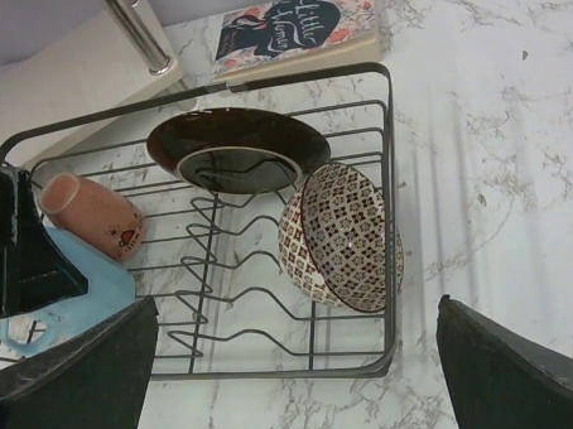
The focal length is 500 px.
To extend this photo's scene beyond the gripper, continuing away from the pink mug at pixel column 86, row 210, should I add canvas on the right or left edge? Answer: right
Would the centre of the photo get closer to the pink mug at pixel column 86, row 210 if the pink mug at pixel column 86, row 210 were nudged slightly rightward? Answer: yes
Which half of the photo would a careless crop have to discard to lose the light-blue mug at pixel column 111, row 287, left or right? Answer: left
